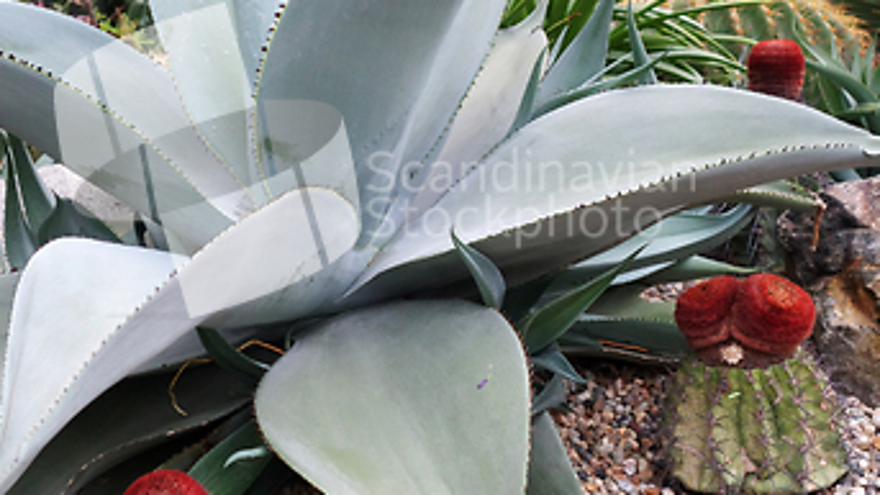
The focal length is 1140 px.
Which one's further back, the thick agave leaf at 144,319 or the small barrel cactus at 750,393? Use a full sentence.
Comparing the small barrel cactus at 750,393 and the thick agave leaf at 144,319, the more distant object is the small barrel cactus.
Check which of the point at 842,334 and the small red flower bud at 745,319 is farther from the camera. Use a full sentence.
Of the point at 842,334 and the small red flower bud at 745,319, the one with the larger depth is the point at 842,334.
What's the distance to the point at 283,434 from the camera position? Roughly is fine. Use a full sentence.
The range from the camera to the point at 283,434 is 1.2 m.
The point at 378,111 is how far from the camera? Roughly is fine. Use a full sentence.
The point at 378,111 sits 1.3 m from the camera.
